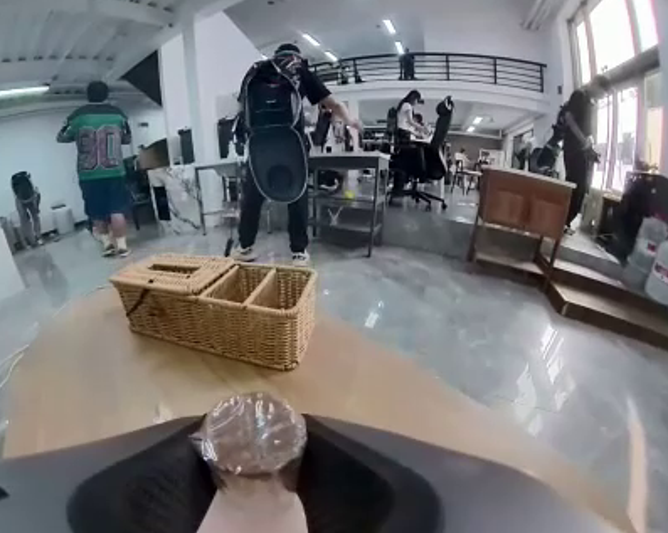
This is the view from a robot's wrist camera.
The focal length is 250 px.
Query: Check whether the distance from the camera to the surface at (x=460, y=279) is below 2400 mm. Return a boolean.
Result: true
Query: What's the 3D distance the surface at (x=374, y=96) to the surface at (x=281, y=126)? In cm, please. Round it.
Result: approximately 755 cm
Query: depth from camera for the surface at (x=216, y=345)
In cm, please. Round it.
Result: approximately 31 cm
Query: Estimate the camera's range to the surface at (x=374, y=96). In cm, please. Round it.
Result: approximately 738 cm
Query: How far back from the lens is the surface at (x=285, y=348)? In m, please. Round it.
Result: approximately 0.30 m
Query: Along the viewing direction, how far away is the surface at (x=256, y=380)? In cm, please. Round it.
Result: approximately 29 cm
